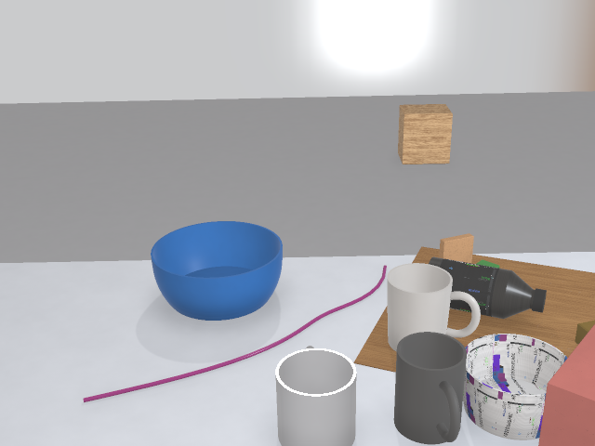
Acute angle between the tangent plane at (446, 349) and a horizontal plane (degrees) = 90
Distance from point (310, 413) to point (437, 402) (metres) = 0.130
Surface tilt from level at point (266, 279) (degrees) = 85
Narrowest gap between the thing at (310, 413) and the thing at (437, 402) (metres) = 0.044
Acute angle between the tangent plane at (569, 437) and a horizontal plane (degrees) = 90
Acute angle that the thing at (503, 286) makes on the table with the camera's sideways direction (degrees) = 25
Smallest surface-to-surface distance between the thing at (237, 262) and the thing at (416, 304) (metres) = 0.164
